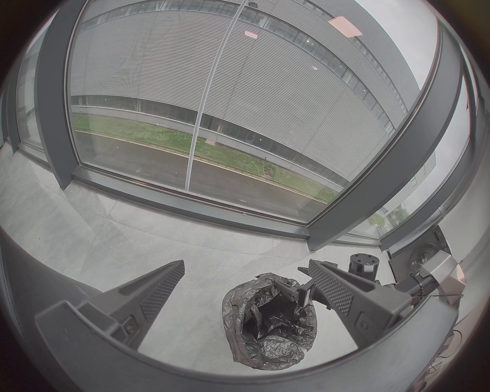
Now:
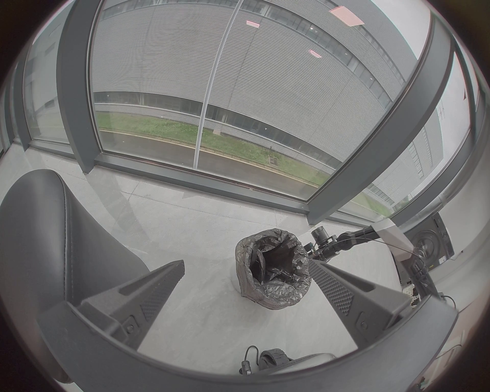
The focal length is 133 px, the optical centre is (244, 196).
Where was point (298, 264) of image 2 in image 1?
[302, 315]
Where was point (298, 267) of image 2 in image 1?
[301, 319]
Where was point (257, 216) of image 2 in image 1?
[252, 246]
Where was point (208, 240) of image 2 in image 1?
[193, 279]
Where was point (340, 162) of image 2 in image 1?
[347, 183]
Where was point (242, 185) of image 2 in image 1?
[235, 209]
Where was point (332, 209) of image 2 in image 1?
[336, 235]
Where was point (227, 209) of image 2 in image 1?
[216, 239]
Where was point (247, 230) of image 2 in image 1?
[240, 264]
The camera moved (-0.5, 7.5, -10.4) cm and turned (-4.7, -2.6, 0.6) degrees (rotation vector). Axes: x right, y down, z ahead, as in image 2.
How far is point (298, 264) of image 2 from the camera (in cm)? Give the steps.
Match in image 1: (302, 315)
Lens distortion: too large to triangulate
Depth ≈ 38.2 cm
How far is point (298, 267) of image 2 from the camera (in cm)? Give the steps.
Match in image 1: (301, 319)
Lens distortion: too large to triangulate
Depth ≈ 37.5 cm
